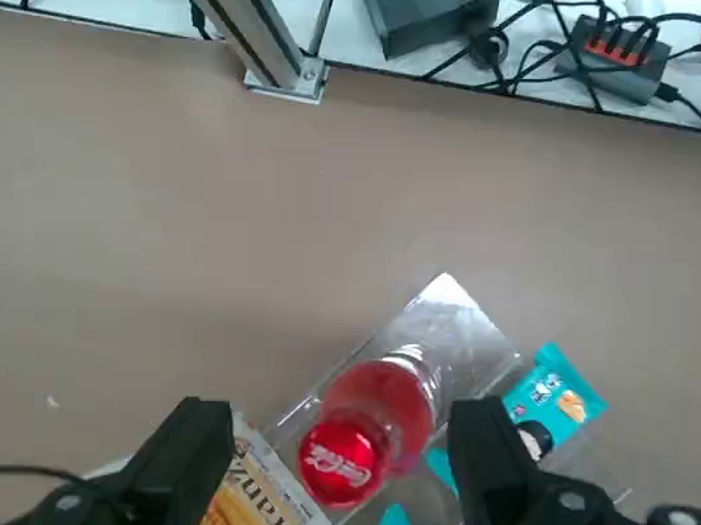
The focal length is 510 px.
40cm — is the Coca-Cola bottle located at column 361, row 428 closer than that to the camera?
Yep.
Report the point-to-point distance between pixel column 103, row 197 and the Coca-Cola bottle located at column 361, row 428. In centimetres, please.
50.0cm.
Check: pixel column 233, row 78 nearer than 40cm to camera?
Nope.
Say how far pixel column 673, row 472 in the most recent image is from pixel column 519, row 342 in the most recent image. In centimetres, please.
17.0cm.
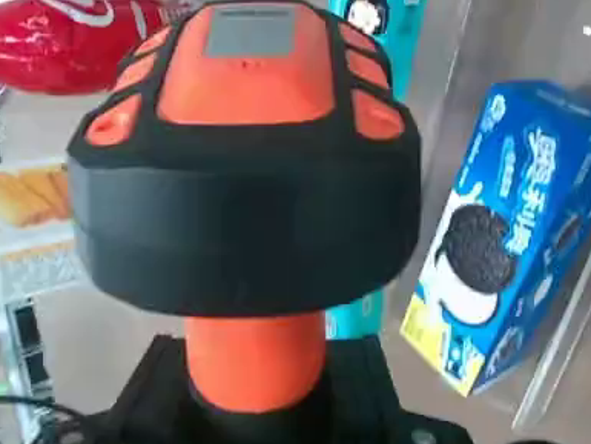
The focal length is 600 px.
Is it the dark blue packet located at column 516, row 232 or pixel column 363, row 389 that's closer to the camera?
Pixel column 363, row 389.
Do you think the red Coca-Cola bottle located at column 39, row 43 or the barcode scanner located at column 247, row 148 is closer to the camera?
The barcode scanner.
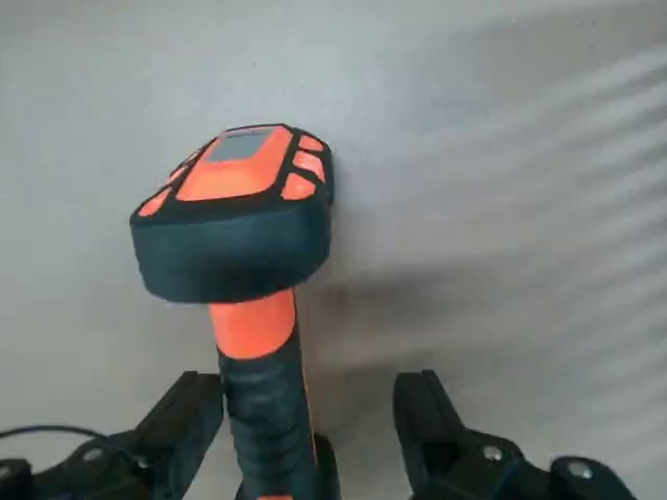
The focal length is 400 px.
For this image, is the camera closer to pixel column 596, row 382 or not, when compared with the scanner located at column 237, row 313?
Nope.
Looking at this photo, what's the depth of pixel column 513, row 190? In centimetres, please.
21.0cm.
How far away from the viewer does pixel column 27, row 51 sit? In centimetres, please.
20.2cm.
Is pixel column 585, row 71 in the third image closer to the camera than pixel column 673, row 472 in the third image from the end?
Yep.
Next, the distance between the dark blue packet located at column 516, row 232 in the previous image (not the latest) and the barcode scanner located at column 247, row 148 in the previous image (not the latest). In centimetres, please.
25.4cm.
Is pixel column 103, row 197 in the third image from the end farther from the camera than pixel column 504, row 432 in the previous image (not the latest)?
Yep.
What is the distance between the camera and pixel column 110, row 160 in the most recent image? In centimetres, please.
20.8cm.
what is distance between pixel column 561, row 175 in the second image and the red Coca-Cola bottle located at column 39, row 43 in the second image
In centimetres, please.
25.6cm.
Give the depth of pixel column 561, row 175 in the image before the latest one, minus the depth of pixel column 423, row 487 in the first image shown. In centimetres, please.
-15.7cm.
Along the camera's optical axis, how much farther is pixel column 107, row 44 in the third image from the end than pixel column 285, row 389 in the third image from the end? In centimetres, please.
8.1cm.
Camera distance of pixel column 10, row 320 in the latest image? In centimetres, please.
21.9cm.
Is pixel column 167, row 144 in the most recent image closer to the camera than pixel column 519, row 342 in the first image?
Yep.
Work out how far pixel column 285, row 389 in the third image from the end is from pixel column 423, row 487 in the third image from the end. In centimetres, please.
15.7cm.
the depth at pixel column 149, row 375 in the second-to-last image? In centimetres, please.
12.7cm.
